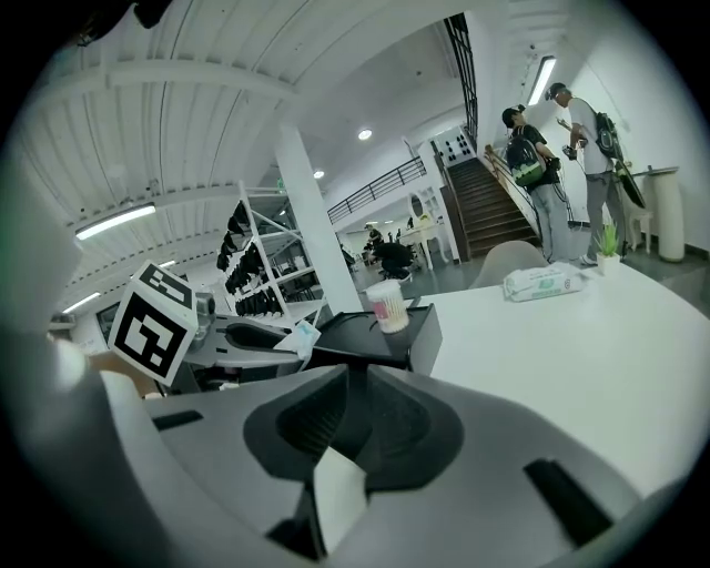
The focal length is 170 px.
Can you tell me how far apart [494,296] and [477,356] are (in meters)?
0.23

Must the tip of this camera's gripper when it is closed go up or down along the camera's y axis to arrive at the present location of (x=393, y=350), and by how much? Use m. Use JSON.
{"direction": "down", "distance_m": 0.038}

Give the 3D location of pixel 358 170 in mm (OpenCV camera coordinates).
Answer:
(28, -5425, 7123)

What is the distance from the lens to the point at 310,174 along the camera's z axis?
156.3 cm

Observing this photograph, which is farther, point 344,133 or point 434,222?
point 344,133

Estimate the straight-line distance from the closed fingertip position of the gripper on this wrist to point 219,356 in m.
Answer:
0.13

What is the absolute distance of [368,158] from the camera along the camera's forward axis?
22.037 feet

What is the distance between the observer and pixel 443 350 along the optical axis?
10.80 inches

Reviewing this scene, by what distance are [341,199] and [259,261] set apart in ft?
25.43

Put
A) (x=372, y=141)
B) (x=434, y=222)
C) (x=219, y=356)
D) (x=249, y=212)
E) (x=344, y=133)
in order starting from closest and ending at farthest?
(x=219, y=356) < (x=249, y=212) < (x=434, y=222) < (x=344, y=133) < (x=372, y=141)

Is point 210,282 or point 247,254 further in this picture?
point 210,282

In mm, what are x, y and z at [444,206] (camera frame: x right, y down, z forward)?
(1454, -1301, 2513)

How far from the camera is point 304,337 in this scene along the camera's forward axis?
0.681 feet

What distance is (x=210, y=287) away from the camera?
425.8cm

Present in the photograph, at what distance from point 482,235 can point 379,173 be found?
5918 millimetres

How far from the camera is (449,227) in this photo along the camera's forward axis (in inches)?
99.34

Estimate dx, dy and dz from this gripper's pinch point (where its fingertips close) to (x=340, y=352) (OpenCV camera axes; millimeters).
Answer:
(-23, 60, 158)

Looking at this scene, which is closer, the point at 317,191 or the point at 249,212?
the point at 249,212

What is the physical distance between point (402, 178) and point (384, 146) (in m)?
1.79

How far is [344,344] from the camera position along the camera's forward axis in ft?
0.94

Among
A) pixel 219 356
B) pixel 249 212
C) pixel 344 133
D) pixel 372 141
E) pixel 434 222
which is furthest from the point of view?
pixel 372 141

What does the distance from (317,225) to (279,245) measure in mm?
710

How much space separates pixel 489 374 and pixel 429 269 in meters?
3.01

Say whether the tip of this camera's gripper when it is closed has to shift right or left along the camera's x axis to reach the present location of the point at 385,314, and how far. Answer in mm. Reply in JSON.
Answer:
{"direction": "right", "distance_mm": 50}

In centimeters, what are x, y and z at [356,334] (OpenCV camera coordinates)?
(-0.3, 9.6, 30.8)

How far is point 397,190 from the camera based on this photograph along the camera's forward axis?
661.1 centimetres

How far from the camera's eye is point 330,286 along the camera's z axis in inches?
65.72
